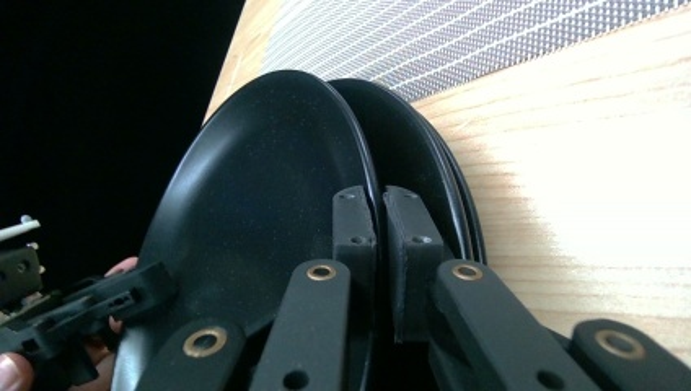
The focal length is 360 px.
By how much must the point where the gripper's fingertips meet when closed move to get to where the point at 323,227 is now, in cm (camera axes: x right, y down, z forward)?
(-1.8, 0.7, 3.5)

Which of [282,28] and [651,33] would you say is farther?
[282,28]

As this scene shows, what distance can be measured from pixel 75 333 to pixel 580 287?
0.810 feet

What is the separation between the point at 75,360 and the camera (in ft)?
0.68

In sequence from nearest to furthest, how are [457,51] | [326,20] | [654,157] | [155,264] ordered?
[654,157]
[457,51]
[155,264]
[326,20]

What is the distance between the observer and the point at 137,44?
31.03 inches

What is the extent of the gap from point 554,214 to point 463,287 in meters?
0.06

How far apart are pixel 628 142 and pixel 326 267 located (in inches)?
3.64

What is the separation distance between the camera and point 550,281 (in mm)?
103

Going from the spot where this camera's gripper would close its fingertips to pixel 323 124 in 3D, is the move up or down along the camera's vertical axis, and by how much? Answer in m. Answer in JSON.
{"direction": "up", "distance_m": 0.037}

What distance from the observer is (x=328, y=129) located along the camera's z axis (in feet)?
0.49

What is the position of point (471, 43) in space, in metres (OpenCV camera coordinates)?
(0.056, -0.068, 0.157)

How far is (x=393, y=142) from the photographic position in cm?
11.8

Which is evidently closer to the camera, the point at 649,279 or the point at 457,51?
the point at 649,279

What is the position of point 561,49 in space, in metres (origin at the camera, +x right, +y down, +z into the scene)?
(0.076, -0.051, 0.123)

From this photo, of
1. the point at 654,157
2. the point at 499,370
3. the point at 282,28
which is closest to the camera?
the point at 499,370

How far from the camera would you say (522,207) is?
116 millimetres

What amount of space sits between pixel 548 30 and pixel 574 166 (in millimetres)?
57

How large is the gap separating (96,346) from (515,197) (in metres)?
0.26

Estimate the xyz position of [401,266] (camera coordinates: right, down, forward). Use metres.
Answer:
(0.012, 0.015, 0.072)

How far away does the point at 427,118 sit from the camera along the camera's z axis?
16.4cm

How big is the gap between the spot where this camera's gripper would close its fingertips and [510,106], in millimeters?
69

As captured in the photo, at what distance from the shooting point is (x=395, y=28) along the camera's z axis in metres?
0.21

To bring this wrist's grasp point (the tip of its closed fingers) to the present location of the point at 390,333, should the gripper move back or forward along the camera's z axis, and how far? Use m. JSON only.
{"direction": "back", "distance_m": 0.031}

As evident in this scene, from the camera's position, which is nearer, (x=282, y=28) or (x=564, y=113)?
(x=564, y=113)

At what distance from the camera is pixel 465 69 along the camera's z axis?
155mm

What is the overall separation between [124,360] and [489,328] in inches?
9.47
